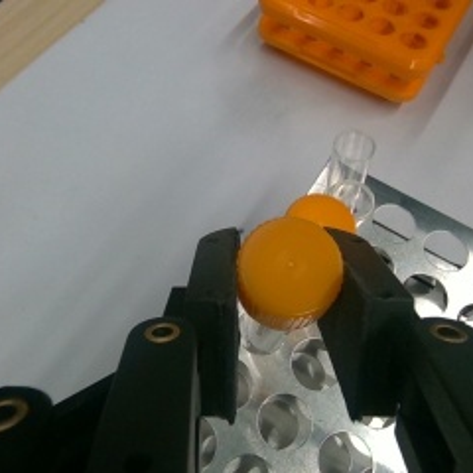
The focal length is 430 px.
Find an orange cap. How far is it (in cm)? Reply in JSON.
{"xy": [288, 255], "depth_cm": 8.7}
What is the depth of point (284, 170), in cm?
28.1
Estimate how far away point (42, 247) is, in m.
0.253
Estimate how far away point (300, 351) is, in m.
0.157
